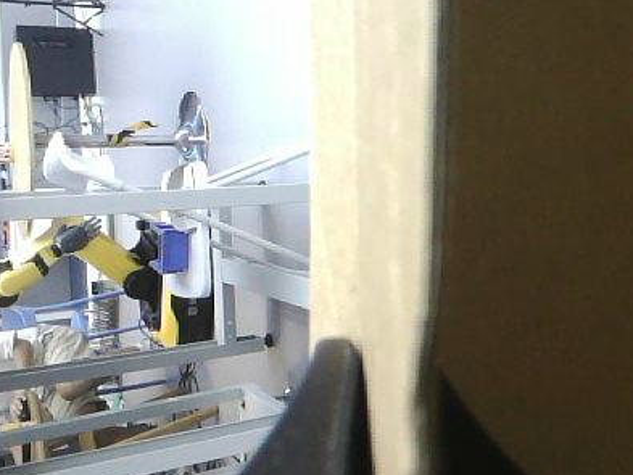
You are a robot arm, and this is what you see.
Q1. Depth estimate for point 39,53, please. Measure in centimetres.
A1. 399.9 centimetres

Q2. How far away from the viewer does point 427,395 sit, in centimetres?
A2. 9.6 centimetres

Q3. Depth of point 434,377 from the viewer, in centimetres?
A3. 10.2 centimetres

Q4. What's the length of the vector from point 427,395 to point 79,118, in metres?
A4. 4.200 metres

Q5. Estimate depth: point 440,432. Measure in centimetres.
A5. 8.8 centimetres

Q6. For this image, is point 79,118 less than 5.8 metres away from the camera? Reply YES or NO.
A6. YES

